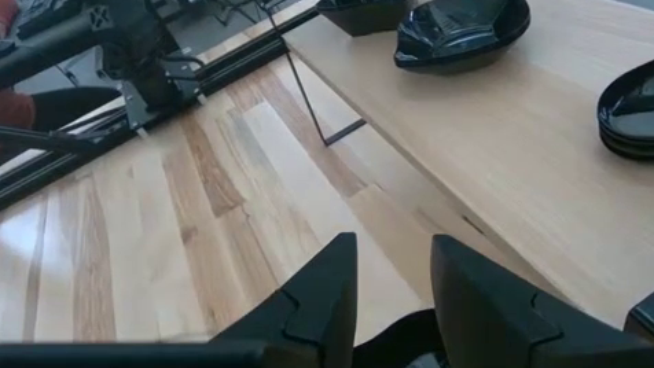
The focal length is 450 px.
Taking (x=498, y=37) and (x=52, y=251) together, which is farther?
(x=52, y=251)

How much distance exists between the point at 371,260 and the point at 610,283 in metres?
0.24

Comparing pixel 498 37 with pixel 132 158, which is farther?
pixel 132 158

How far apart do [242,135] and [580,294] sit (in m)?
0.51

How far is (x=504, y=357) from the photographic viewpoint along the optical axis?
6.4cm

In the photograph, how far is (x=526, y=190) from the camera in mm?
220

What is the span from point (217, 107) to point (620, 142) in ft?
1.96

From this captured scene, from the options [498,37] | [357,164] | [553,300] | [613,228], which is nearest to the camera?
[553,300]

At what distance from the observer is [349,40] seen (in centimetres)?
39.2

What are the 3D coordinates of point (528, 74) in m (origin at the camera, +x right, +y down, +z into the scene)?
(0.131, -0.071, 0.279)

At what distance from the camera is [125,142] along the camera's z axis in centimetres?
72.4

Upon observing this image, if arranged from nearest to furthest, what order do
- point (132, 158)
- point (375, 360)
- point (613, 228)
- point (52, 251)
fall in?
point (613, 228)
point (375, 360)
point (52, 251)
point (132, 158)

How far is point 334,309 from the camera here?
0.07 meters

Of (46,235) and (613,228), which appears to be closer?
(613,228)

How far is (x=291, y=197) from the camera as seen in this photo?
1.644 ft

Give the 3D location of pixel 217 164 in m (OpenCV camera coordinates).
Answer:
(-0.143, -0.026, 0.595)

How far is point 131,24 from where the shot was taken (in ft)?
2.08

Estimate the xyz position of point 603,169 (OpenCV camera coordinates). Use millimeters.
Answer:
(138, -7, 211)

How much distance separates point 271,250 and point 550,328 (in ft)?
1.34

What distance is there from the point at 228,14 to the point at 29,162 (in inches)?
97.63

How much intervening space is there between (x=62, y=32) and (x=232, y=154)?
2.450 ft

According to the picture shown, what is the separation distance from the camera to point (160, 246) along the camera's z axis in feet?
1.71

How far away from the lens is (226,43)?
82.5cm
